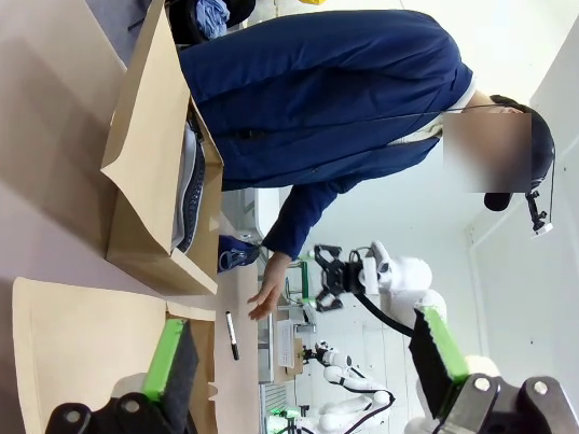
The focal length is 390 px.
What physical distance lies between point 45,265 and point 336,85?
22.66 inches

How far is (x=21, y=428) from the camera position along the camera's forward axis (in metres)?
0.240

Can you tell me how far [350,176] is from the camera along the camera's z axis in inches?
37.36

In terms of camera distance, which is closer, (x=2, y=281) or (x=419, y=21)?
(x=2, y=281)

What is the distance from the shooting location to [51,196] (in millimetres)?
333

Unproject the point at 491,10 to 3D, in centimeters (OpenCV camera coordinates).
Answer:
(152.3, -156.3, 238.8)

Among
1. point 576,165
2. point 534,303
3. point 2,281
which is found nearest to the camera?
point 2,281

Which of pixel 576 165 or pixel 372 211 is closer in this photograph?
pixel 576 165

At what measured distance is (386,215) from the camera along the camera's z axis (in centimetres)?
391.5

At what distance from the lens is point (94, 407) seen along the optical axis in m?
0.252

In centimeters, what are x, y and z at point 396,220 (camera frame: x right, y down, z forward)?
(110.3, 3.2, 394.4)

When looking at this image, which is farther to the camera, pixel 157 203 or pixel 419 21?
pixel 419 21

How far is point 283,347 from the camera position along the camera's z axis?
231.7cm

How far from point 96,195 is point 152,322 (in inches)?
6.54

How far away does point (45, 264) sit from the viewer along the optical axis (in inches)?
12.51

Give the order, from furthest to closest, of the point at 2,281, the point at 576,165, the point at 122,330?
the point at 576,165
the point at 122,330
the point at 2,281

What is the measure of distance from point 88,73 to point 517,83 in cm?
333.8

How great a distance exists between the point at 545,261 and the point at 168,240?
3.178m

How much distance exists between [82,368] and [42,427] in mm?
60

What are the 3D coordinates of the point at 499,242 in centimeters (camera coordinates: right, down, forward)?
(206.4, 24.8, 345.8)

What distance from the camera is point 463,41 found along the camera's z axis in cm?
263.2

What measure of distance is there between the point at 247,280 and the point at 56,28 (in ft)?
3.030

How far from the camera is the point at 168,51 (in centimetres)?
38.7
